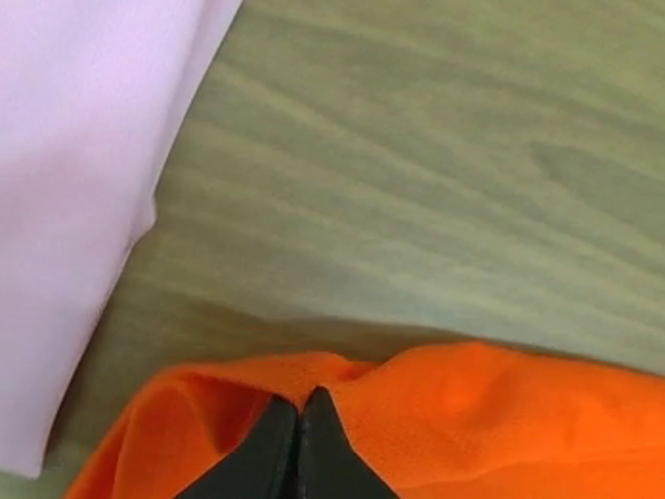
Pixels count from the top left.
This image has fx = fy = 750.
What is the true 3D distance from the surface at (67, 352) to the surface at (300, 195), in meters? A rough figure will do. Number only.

0.07

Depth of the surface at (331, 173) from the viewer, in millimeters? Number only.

200

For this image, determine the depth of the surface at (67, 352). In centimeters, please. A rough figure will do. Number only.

17

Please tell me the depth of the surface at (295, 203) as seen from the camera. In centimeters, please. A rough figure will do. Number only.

20

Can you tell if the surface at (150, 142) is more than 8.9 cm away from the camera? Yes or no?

yes

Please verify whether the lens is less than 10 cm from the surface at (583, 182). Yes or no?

no

